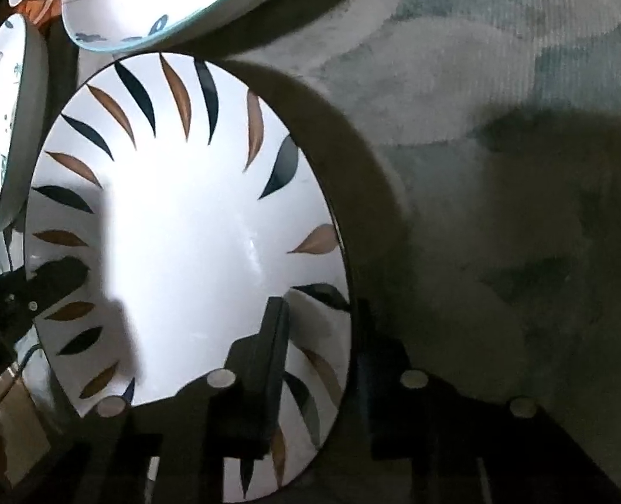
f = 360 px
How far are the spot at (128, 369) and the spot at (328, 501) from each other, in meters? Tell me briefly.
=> Straight line: 0.127 m.
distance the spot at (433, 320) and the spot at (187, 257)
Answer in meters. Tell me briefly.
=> Just about 0.104 m.
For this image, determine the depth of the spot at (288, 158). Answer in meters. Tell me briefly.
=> Maybe 0.108 m.
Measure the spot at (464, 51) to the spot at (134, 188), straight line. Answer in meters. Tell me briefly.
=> Approximately 0.155 m.
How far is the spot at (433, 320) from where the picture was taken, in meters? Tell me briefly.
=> The depth is 0.119 m.
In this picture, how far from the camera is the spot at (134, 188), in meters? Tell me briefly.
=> Maybe 0.159 m.
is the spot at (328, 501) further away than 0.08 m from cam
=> Yep.
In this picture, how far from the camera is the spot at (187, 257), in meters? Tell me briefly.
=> That's 0.151 m.
